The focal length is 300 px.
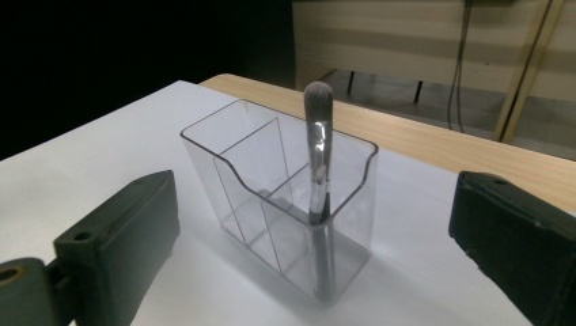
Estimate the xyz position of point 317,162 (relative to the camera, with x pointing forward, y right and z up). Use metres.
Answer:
(0.186, 0.019, 0.000)

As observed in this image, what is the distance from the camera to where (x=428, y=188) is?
0.268 metres

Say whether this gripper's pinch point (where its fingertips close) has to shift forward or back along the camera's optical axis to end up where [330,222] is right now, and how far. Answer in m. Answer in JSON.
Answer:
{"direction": "forward", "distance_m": 0.038}

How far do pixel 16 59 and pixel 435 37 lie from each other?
1353 mm

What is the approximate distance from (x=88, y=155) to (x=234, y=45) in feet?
2.568

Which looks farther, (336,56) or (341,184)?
(336,56)

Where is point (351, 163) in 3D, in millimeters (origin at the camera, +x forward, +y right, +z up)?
(180, 39, -1)

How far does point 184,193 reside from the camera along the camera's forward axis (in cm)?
31.4

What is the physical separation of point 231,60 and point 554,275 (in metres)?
1.124

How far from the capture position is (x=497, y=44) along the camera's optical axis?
109.0 cm

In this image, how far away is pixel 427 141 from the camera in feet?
1.174

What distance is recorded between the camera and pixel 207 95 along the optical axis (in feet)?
1.665

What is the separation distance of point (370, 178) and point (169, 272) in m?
0.179

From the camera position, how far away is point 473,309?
0.603 ft

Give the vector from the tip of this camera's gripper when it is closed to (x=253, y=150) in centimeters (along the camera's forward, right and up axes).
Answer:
(9.9, -3.3, 1.5)

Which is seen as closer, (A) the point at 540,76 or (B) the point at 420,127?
(B) the point at 420,127

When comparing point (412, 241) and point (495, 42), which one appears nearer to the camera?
point (412, 241)

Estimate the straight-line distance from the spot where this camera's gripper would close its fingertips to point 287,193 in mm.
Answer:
72

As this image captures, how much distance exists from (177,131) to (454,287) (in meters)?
0.377

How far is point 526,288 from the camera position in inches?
2.70

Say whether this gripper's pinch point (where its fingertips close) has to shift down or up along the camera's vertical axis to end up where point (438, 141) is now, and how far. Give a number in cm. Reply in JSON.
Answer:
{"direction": "up", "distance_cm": 3.1}

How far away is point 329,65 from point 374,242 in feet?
4.955

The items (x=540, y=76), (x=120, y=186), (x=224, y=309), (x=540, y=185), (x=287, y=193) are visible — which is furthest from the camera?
(x=540, y=76)

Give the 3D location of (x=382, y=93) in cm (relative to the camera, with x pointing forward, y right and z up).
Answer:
(183.6, 59.3, 43.1)

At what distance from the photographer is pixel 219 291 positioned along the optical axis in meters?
0.219

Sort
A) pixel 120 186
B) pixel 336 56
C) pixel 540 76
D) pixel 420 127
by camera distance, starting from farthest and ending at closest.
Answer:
pixel 336 56, pixel 540 76, pixel 420 127, pixel 120 186

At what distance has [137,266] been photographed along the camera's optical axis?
6.7 cm
